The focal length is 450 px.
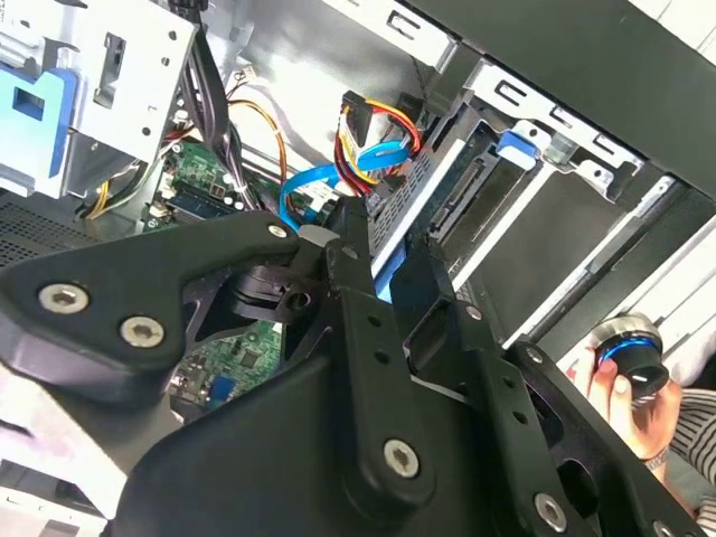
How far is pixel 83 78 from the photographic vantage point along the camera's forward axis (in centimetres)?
17.3

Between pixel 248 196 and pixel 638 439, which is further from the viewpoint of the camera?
pixel 638 439

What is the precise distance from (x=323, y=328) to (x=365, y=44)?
0.275 m

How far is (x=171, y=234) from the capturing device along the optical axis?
0.290 feet

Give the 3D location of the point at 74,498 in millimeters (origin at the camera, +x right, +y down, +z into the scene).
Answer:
(-212, 175, 331)

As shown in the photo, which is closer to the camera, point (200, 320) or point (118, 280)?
point (118, 280)

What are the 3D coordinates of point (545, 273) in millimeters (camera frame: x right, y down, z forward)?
(111, 4, 258)

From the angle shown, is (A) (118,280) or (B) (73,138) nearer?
(A) (118,280)

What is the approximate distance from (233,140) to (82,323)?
226 millimetres

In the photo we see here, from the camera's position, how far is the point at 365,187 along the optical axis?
184 millimetres

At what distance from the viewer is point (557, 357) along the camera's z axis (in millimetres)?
227

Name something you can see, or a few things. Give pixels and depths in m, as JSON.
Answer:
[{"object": "round knob", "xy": [629, 356], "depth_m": 0.411}]

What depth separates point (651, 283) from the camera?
416mm

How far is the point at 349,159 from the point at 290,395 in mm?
159

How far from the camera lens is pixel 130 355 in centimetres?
6.1

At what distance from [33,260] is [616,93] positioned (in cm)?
18.4

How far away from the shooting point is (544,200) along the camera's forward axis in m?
0.295

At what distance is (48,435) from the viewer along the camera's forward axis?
64 mm
